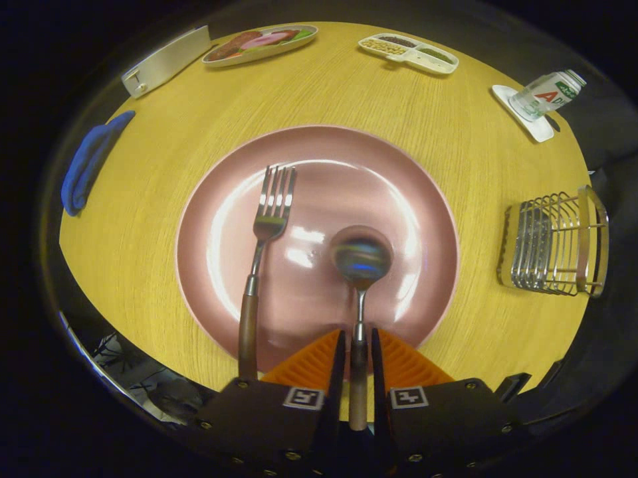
- Okay, pixel 304,231 versus pixel 442,107: which one's closer to the camera?
- Pixel 304,231
- How much deeper does pixel 516,170 sit in the image than pixel 292,372?
- 8.4 centimeters
- Estimate the camera's range to pixel 318,281.
- 15.2 centimeters
- Looking at this photo, what's the depth of pixel 396,143?
- 17.2 centimeters
- Tell me the distance from the camera to pixel 308,285.
- 15.2 centimeters
